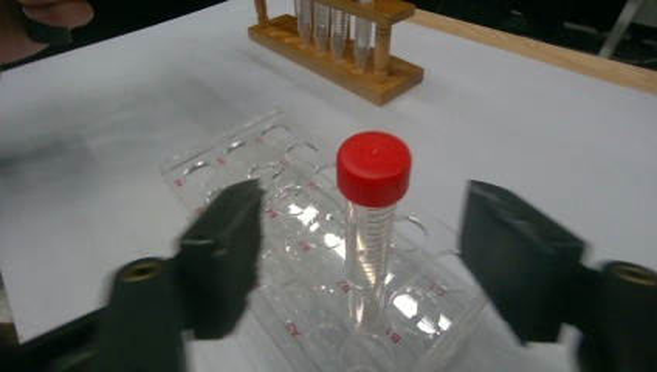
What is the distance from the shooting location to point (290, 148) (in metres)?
0.187

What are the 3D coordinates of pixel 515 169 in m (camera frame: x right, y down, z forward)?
(0.146, -0.013, 0.261)

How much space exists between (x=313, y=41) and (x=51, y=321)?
0.364 metres

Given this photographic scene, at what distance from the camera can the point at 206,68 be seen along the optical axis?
15.92 inches

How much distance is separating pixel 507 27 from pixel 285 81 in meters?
1.947

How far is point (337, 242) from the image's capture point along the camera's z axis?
0.141m

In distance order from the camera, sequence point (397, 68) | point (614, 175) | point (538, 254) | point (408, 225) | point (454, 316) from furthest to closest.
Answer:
point (397, 68) → point (614, 175) → point (408, 225) → point (454, 316) → point (538, 254)

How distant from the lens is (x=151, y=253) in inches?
8.95

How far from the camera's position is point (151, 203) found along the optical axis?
258mm

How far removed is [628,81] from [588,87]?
0.085m

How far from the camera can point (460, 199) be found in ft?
0.802

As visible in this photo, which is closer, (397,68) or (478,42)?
(397,68)

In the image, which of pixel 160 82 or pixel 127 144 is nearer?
pixel 127 144

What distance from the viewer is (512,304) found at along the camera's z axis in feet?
0.243

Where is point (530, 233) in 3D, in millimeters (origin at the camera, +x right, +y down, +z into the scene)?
(42, 10, 69)

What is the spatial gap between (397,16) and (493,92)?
0.133 metres

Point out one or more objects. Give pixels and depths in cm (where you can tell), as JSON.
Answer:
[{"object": "red cap", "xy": [374, 169], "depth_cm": 8.9}, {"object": "clear well plate", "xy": [233, 166]}]

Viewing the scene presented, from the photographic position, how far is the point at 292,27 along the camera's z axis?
444 millimetres
